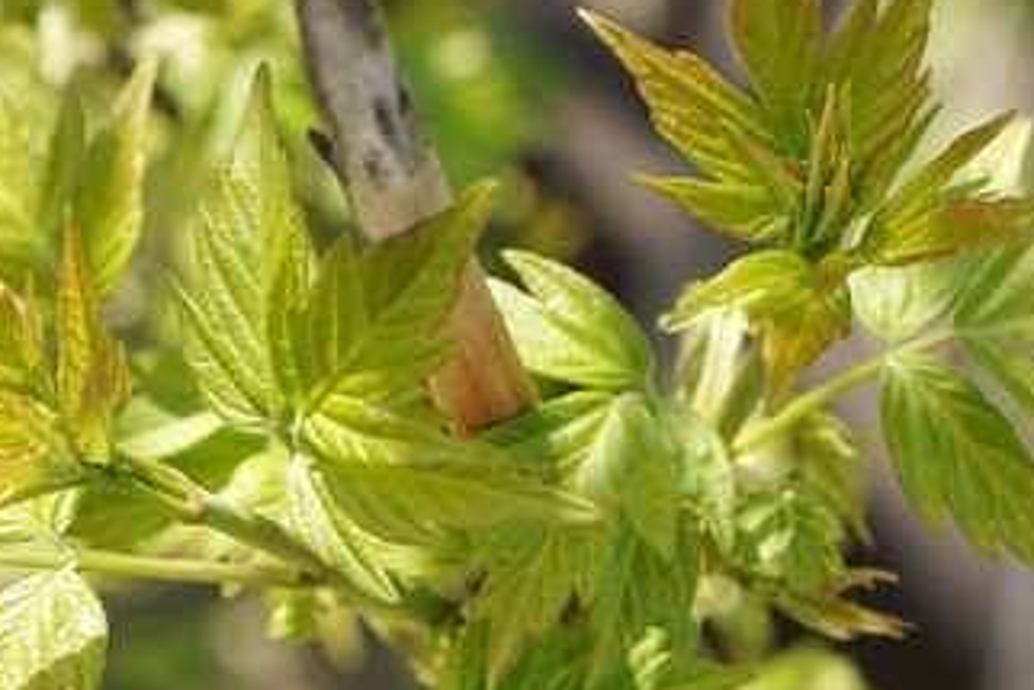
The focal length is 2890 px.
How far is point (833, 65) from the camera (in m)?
0.341
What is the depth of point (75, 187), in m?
0.405
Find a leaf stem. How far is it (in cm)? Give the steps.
Location: (261, 537)
Opposite edges: (113, 466), (438, 624)
Size in the image = √((438 − 113)² + (624 − 466)²) = 361 px
Physical size ≈ 4.4 cm
Depth = focal length × physical size ÷ size in the image = 2890 × 4.4 ÷ 361 = 35.2 cm
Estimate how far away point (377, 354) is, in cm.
33.9
